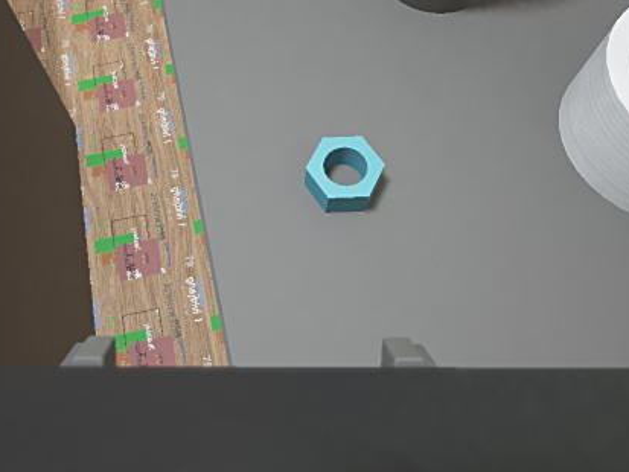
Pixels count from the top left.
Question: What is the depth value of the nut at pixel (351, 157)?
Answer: 0.293 m from the camera.

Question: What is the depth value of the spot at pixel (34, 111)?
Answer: 0.999 m from the camera.

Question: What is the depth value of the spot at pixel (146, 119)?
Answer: 1.340 m from the camera.

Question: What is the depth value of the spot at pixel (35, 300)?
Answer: 0.825 m from the camera.

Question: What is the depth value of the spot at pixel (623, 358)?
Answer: 0.273 m from the camera.

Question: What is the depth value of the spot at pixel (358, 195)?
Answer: 0.276 m from the camera.

